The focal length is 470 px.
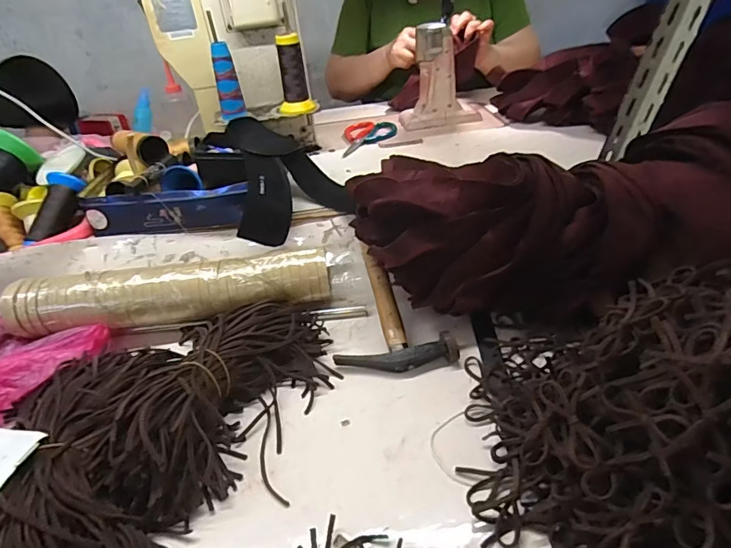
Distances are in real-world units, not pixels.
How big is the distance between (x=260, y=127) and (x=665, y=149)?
20.76 inches

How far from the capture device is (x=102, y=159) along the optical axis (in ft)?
2.321

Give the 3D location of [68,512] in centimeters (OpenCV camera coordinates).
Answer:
(-23.5, 18.9, 36.8)

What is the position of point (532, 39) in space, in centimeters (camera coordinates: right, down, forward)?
(40.3, -56.7, 112.4)

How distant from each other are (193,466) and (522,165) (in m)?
0.443

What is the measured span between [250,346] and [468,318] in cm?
26.1

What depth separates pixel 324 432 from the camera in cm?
45.6

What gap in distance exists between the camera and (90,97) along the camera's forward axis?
1.781 metres

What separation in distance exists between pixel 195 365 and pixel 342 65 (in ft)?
2.905

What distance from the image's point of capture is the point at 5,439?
0.431 meters

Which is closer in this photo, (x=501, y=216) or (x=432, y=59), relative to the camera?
(x=501, y=216)

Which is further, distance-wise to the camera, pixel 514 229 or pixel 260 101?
pixel 260 101

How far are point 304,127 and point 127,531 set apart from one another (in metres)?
0.682

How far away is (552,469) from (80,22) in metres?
1.954

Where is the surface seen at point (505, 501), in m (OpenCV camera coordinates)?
(0.111, 0.180, 0.368)

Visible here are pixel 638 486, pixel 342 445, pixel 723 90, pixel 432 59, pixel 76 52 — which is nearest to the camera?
pixel 638 486

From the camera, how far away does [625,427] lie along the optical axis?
355 mm

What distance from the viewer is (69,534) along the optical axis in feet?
1.176

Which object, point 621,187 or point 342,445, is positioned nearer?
point 342,445

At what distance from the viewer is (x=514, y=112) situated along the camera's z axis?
86.1cm

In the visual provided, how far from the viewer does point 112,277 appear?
1.857ft

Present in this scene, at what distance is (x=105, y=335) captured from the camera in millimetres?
562

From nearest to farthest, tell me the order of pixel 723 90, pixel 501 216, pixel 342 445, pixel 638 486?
pixel 638 486
pixel 342 445
pixel 501 216
pixel 723 90
